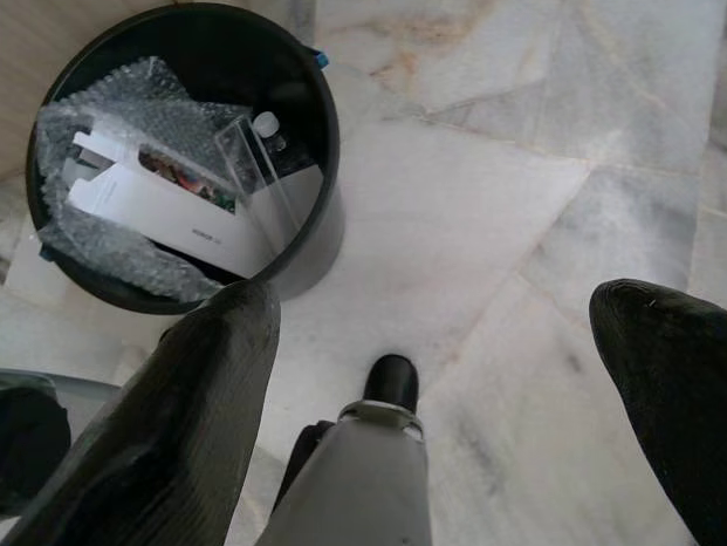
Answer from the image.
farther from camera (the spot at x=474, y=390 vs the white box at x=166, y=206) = The spot at x=474, y=390.
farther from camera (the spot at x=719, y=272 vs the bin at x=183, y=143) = The spot at x=719, y=272.
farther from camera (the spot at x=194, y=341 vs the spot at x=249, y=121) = The spot at x=249, y=121.
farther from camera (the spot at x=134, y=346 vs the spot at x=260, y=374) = The spot at x=134, y=346.
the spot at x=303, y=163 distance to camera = 61 cm.
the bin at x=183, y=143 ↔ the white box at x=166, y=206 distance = 7 cm.
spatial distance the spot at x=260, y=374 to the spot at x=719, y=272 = 71 cm.
